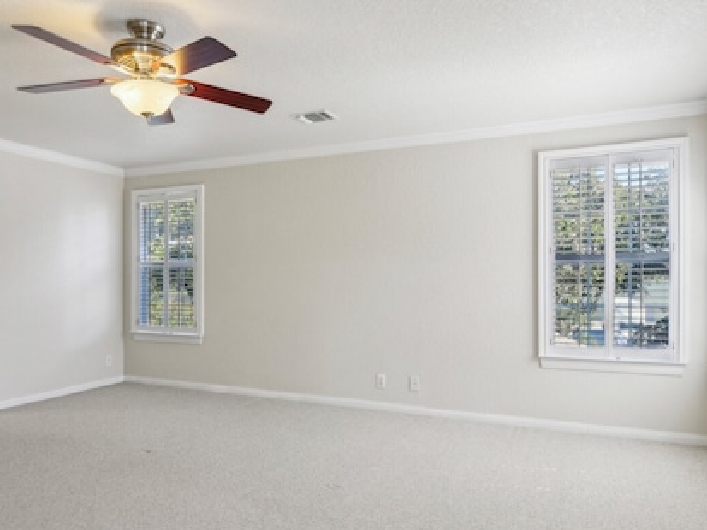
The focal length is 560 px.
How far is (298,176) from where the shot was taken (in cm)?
571

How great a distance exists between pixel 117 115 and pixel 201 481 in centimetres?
289

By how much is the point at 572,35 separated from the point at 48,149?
496cm

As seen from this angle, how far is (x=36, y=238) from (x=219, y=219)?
5.99 ft

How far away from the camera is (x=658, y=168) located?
14.3 ft

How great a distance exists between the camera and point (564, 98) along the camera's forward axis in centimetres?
413

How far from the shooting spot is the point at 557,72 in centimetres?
363

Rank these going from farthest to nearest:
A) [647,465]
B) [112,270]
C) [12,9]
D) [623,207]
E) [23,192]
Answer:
[112,270] → [23,192] → [623,207] → [647,465] → [12,9]

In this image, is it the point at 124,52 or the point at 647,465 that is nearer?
the point at 124,52

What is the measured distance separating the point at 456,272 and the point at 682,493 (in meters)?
2.37

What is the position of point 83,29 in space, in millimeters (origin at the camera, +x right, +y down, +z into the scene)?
(-1423, -1234, 2963)

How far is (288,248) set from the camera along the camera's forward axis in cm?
573

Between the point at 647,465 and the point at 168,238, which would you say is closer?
the point at 647,465

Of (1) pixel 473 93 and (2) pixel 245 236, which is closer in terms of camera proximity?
(1) pixel 473 93

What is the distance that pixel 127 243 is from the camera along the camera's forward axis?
21.7 ft

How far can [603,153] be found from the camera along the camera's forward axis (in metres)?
4.51

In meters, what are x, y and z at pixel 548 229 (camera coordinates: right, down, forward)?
(1.61, -0.28, 4.66)

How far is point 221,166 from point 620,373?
4361mm

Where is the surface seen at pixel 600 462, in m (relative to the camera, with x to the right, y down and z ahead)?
(1.67, 1.34, 3.78)

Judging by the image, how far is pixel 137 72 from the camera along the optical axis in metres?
2.93

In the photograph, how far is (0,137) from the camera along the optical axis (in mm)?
5165

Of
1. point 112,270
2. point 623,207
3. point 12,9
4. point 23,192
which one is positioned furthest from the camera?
point 112,270

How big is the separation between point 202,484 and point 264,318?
262 cm
